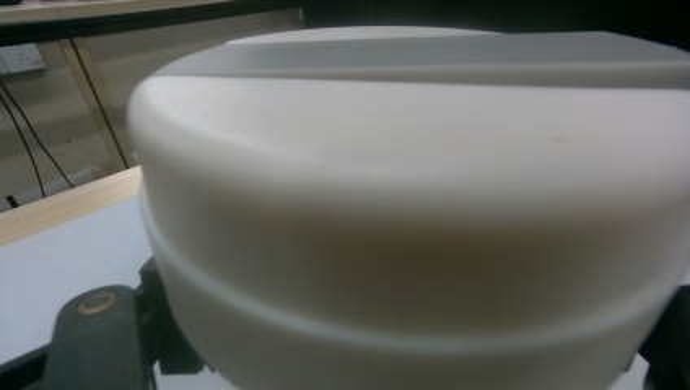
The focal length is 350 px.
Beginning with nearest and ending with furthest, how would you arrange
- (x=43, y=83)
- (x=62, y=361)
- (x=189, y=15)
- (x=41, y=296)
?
1. (x=62, y=361)
2. (x=41, y=296)
3. (x=189, y=15)
4. (x=43, y=83)

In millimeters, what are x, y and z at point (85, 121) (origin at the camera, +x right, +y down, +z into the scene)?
(-878, -251, 1183)

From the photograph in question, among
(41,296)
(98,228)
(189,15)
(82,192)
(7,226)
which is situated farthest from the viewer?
(189,15)

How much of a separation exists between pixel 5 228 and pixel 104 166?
3.745 feet

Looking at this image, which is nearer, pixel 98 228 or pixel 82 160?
pixel 98 228

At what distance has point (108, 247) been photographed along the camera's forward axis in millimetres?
251

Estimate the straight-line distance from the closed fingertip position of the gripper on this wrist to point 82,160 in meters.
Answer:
1.445

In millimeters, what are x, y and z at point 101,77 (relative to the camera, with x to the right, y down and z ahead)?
(-815, -396, 1171)

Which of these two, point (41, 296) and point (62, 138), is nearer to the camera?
point (41, 296)

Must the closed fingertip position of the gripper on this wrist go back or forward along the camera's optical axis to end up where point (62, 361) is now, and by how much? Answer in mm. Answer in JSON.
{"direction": "back", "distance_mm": 57}

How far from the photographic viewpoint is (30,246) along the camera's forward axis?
0.835ft

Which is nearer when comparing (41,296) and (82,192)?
(41,296)

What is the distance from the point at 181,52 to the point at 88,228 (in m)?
1.266

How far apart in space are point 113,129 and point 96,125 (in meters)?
0.052

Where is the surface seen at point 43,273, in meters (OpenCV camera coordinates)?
(-0.199, 0.052, 0.231)

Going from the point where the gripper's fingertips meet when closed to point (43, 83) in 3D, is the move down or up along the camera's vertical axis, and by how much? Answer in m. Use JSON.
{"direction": "up", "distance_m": 0.347}

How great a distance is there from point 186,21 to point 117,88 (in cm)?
47.4

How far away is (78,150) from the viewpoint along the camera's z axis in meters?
1.198

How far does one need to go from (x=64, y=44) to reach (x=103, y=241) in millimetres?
1173

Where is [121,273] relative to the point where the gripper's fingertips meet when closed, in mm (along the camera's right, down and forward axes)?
(-157, 44, 117)

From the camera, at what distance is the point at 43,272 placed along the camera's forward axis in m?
0.233

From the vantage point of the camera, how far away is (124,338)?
6.1 centimetres

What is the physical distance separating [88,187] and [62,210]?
0.132 feet

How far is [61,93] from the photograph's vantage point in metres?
1.106

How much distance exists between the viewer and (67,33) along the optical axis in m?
0.757

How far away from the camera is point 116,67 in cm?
119.1

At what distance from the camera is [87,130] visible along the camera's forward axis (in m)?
1.196
